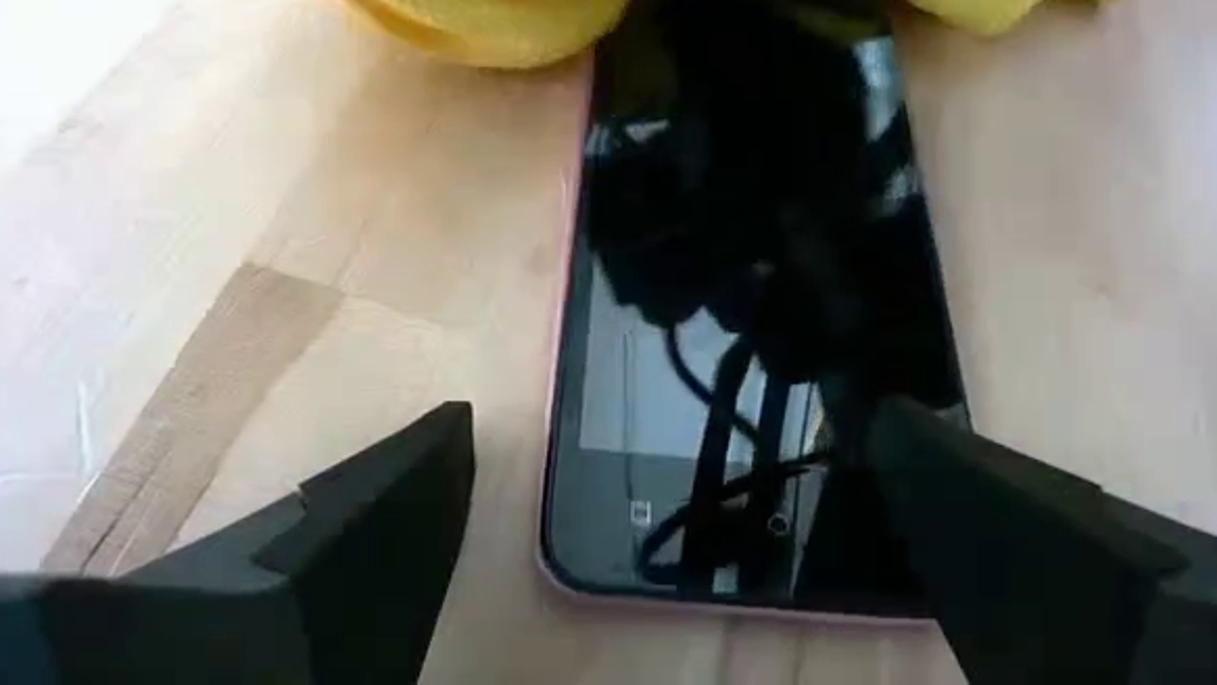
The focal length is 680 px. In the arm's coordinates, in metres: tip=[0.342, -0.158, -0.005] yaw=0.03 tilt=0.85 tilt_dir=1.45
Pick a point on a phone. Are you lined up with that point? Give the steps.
Phone: at (756, 310)
Going straight down, the gripper lands at: (678, 433)
Gap right in the picture: about 0.015 m
Gap up in the picture: about 0.024 m
Picture right, in the arm's axes = (cos(yaw), sin(yaw)) = (cos(0.03), sin(0.03)) = (1.000, 0.030)
Picture up, in the arm's axes = (-sin(yaw), cos(yaw)) = (-0.030, 1.000)
Move = gap right * picture right + gap up * picture up = 0.015 * (1.000, 0.030) + 0.024 * (-0.030, 1.000) = (0.014, 0.024) m
New position = tip + move = (0.342, -0.158) + (0.014, 0.024) = (0.356, -0.134) m
Distance to move = sqrt(0.014^2 + 0.024^2) = 0.028 m
Lined up (within 0.02 m)? 0.028 >= 0.02, so no
